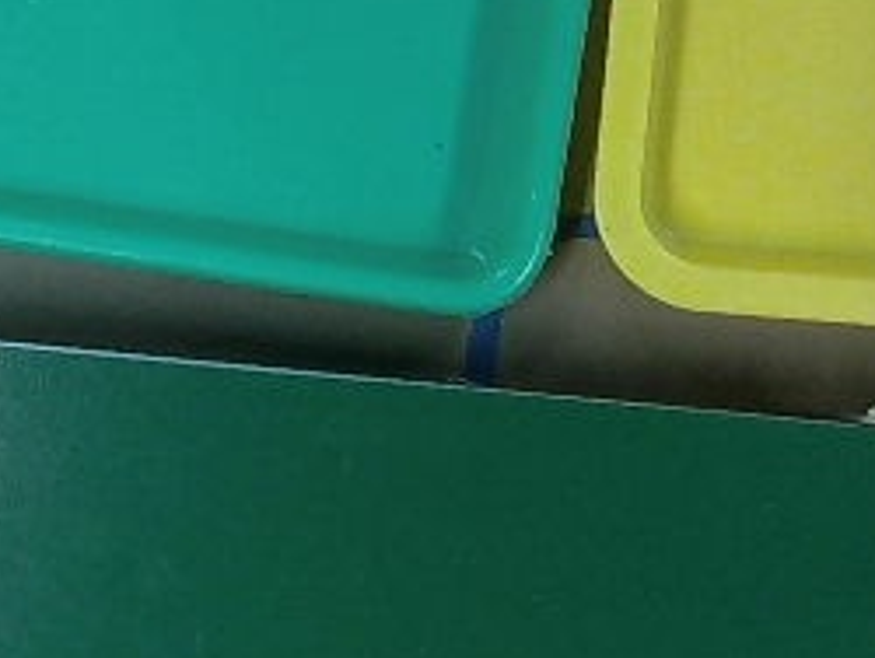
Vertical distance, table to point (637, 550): 70 mm
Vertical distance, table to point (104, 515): 71 mm
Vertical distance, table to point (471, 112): 0 mm
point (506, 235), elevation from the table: 18 mm
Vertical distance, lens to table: 549 mm
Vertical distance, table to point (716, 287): 29 mm
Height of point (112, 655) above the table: 71 mm
